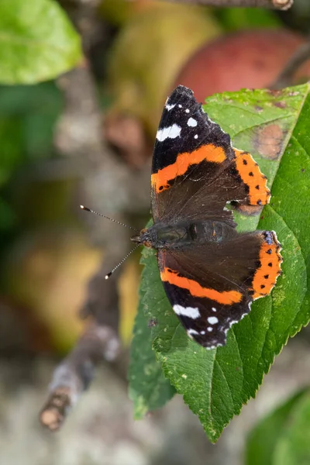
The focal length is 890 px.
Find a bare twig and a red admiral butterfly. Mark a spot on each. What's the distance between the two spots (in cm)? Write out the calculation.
Bare twig: at (77, 373), depth ≈ 22.0 cm
Red admiral butterfly: at (206, 222), depth ≈ 20.1 cm
Difference in the image plane ≈ 4.8 cm
Depth difference = 22.0 − 20.1 = 1.9 cm
Total distance = √(difference in the image plane² + depth difference²) = √(4.8² + 1.9²) = 5.2 cm
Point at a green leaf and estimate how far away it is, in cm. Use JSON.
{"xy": [146, 368], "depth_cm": 20.4}
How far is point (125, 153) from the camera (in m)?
0.30
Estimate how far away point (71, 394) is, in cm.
20.8
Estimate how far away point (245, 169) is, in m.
0.19
